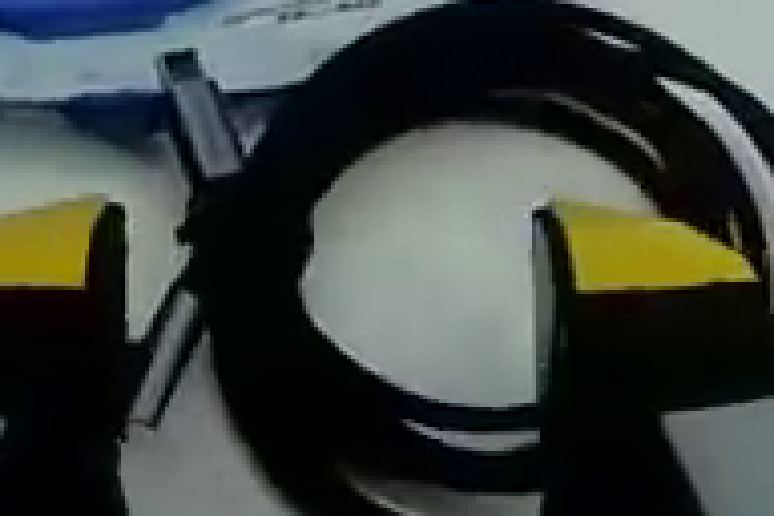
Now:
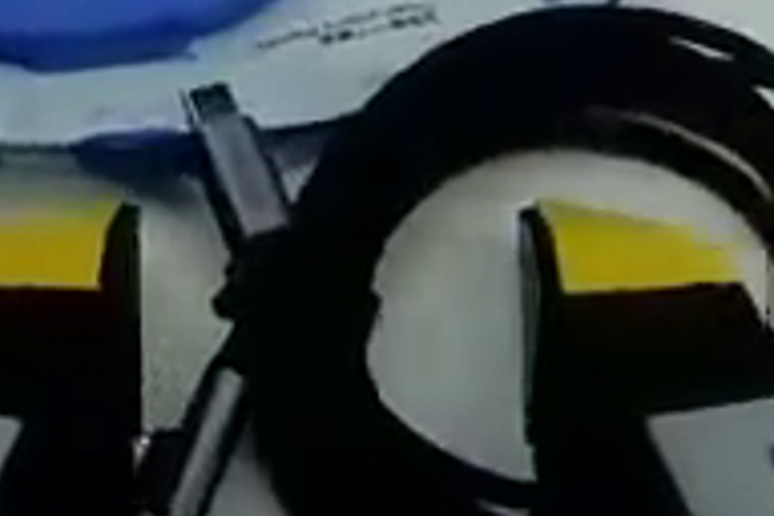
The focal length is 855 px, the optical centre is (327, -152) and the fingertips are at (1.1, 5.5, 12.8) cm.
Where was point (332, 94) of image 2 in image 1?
[284, 64]
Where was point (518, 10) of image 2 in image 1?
out of view
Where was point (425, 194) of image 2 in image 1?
[361, 154]
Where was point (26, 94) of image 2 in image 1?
[22, 58]
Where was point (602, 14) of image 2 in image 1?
[527, 5]
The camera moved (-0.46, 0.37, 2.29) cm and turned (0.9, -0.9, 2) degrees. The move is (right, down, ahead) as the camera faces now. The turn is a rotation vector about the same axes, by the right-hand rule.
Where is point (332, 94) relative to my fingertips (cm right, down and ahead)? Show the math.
Same point in image 1: (284, 64)
Lens distortion: small
Corrected for the turn = (284, 64) rotated by (-0.9, 0.9, -2) degrees = (305, 79)
Disparity in x = 305 - 332 = -27 px
Pixels from centre = 305 - 327 = -22 px
Depth = (focal length * move right - pixels from centre * move ahead) / disparity = (855 * (-0.46) - (-22) * 2.29) / (-27) = (-393.3 - (-50.38)) / (-27) = -342.92 / (-27) = 12.7 cm
Right of the camera = (x - centre x) * depth / focal length = (332 - 327) * 12.7 / 855 = 0.1 cm
Down from the camera = (y - centre y) * depth / focal length = (94 - (-152)) * 12.7 / 855 = 3.7 cm
Offset = (right, down, depth) - fingertips = (0.1, 3.7, 12.7) - (1.1, 5.5, 12.8) = (-1.0, -1.8, -0.1) cm
Between the fingers? maybe
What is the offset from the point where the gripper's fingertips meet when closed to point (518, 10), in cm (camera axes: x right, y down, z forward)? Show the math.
Same point in image 1: out of view, so can't triangulate
Depth ≈ 14.7 cm
Right of the camera ≈ 3.4 cm
Down from the camera ≈ 2.9 cm
Offset = (right, down, depth) - fingertips = (3.4, 2.9, 14.7) - (1.1, 5.5, 12.8) = (2.3, -2.6, 1.9) cm
Between the fingers? no
